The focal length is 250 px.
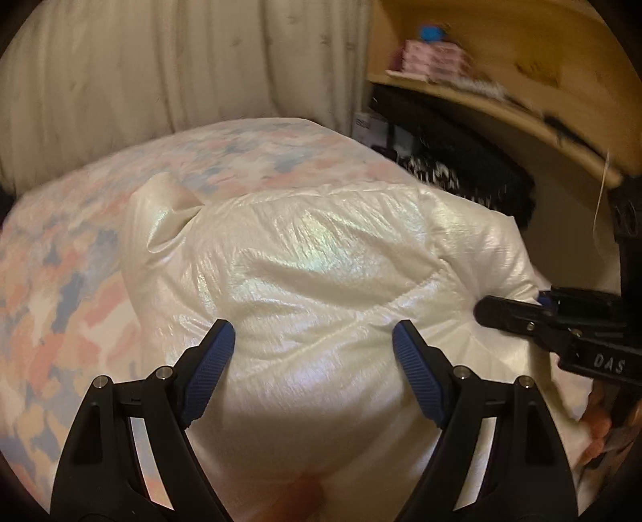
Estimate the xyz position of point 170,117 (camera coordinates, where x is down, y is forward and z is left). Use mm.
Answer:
(-677, 918, 726)

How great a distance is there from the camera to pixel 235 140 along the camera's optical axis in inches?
28.98

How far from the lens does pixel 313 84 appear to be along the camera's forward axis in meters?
1.035

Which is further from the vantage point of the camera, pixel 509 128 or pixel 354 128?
pixel 354 128

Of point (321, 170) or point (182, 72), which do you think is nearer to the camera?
point (321, 170)

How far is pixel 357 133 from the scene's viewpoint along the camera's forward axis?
4.213 ft

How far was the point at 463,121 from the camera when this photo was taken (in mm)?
851

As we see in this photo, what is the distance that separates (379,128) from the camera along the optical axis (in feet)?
3.818

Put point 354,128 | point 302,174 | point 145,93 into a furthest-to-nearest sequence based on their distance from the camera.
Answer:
point 354,128
point 145,93
point 302,174

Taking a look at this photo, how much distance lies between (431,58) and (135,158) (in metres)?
1.294

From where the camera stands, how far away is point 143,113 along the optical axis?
2.717ft

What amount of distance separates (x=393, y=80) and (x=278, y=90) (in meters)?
0.592

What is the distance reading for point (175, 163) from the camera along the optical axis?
2.015 feet

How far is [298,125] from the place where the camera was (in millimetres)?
897

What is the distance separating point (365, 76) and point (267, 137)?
822 mm

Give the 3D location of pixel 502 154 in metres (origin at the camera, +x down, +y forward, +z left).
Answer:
(-0.384, 0.689, -0.701)

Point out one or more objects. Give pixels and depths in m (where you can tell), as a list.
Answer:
- pink box (433, 58): 0.744 m
- wooden shelf (501, 100): 0.532 m
- cream curtain (160, 72): 0.748 m
- pearly sheen (305, 257)

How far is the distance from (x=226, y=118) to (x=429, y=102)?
1.021 m
